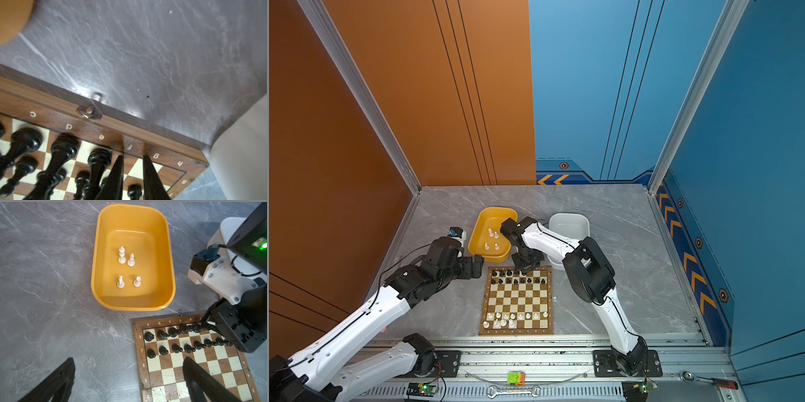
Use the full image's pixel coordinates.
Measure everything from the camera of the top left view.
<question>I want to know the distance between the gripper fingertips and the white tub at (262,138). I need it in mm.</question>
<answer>95 mm</answer>
